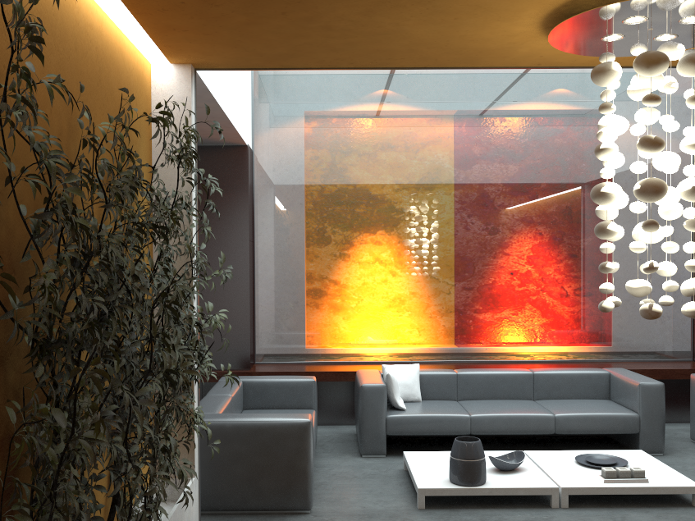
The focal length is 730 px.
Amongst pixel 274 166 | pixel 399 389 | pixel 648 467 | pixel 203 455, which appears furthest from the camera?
pixel 274 166

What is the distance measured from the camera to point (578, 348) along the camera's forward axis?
831cm

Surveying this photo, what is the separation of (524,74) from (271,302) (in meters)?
3.85

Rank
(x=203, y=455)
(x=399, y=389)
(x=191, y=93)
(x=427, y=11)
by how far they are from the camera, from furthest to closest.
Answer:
(x=399, y=389) > (x=203, y=455) > (x=191, y=93) > (x=427, y=11)

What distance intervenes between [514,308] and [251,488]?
429cm

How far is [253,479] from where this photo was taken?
5.00 metres

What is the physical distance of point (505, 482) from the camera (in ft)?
17.3

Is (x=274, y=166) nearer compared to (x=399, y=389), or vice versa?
(x=399, y=389)

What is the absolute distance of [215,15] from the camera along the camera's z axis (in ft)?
12.0

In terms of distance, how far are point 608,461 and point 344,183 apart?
406 centimetres

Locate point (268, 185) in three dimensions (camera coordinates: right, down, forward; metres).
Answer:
(-0.89, -0.84, 8.22)

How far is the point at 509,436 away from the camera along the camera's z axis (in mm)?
7297

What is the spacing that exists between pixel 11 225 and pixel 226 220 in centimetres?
524

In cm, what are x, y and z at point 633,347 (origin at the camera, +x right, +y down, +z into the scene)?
(324, 99, 833)

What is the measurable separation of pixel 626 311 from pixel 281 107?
4533 mm

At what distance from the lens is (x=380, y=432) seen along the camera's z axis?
647 centimetres

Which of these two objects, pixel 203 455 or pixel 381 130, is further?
pixel 381 130

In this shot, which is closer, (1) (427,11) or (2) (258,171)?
(1) (427,11)

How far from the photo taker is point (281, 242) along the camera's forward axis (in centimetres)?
822

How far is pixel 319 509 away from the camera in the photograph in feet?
16.8

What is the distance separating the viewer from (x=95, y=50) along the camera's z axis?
11.3 ft

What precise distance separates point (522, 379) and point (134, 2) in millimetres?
5214

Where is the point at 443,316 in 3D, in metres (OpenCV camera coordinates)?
(1.09, 0.63, 8.27)
